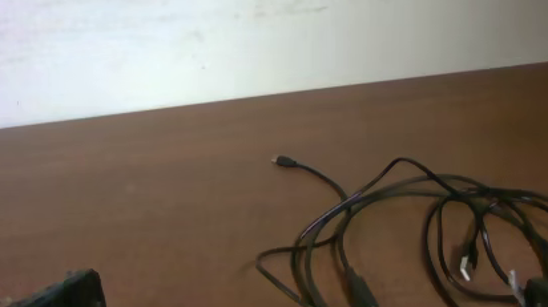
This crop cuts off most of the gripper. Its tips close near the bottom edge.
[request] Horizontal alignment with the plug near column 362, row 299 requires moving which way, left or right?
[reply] Right.
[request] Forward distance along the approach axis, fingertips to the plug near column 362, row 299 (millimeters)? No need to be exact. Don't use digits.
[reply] One hundred forty-five millimetres.
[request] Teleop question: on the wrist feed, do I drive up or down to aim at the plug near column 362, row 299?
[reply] Down.
